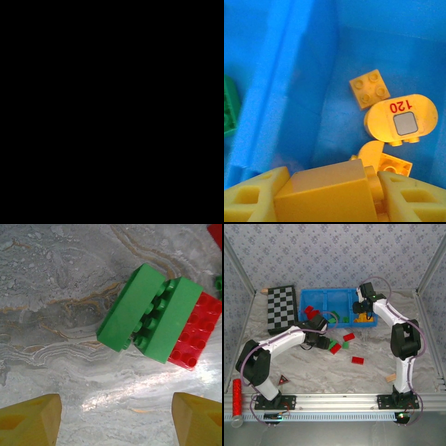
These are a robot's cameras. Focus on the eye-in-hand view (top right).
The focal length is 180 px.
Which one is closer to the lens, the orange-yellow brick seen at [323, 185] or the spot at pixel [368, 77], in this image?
orange-yellow brick seen at [323, 185]

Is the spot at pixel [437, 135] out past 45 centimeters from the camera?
No

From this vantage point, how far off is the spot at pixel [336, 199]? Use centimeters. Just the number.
6.7

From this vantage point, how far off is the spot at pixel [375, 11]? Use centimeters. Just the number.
17.6

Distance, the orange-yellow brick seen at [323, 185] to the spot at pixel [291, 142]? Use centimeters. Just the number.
5.3

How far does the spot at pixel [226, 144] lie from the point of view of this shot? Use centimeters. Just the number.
20.5

